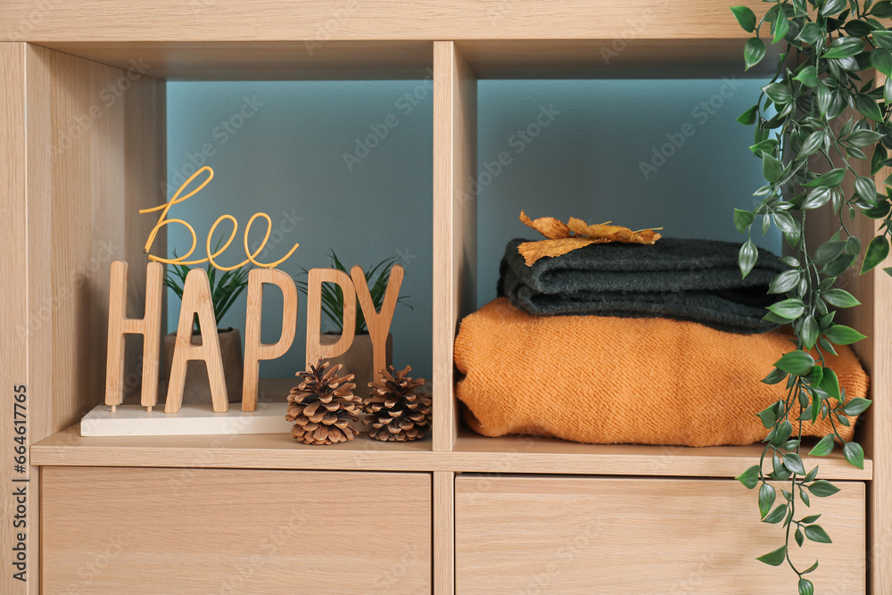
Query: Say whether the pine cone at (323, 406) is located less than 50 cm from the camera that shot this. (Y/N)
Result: N
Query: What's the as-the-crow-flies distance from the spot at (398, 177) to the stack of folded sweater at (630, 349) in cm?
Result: 40
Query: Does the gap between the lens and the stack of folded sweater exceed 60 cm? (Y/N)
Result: Y
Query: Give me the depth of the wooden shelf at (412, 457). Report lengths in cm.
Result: 79
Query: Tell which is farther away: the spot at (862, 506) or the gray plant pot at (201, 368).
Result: gray plant pot at (201, 368)
